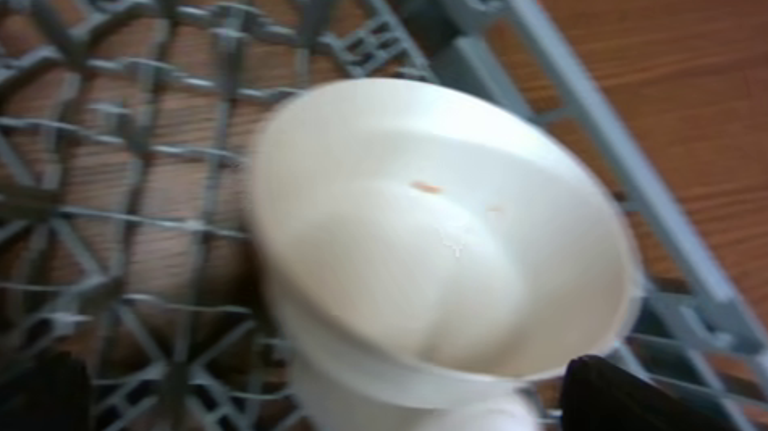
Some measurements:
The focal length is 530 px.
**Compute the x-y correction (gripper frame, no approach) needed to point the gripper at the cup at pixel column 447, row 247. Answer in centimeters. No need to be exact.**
4 cm to the right, 3 cm down

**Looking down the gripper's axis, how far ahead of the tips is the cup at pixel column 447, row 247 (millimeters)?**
~97 mm

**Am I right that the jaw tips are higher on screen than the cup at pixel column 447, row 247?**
no

